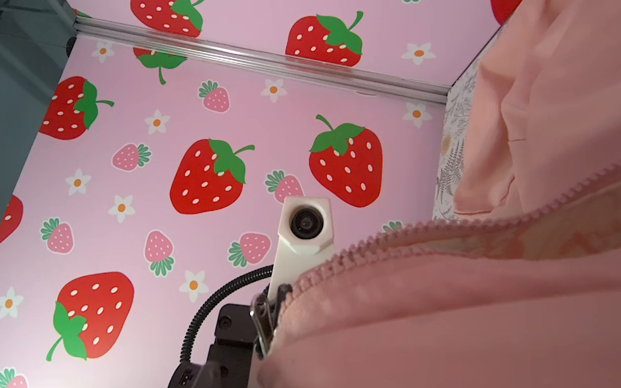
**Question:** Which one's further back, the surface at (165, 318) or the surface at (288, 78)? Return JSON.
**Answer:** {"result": "surface at (288, 78)"}

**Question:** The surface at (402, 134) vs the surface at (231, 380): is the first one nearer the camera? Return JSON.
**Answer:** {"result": false}

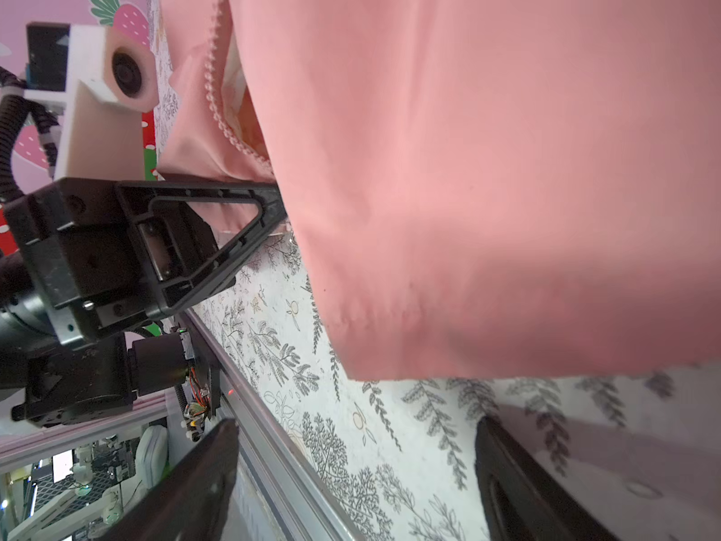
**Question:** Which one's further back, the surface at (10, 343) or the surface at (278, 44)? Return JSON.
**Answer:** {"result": "surface at (10, 343)"}

